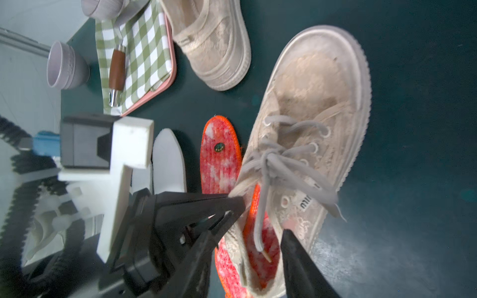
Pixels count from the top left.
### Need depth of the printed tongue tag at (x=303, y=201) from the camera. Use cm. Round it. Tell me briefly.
Roughly 13 cm from the viewpoint.

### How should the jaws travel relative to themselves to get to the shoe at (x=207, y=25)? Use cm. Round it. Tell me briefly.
Roughly 4 cm left, 12 cm up and 15 cm forward.

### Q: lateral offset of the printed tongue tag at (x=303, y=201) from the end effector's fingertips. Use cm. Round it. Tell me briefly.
Around 5 cm right.

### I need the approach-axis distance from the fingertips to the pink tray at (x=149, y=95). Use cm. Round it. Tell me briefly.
26 cm along the approach axis.

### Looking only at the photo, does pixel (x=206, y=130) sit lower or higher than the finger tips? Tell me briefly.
Pixel (x=206, y=130) is higher in the photo.

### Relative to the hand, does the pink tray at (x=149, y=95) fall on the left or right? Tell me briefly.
For the pink tray at (x=149, y=95), it's left.

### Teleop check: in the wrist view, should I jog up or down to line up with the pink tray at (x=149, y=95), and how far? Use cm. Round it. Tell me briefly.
Looks like 3 cm up.

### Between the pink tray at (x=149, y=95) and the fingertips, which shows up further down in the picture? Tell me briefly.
The fingertips are further down in the picture.

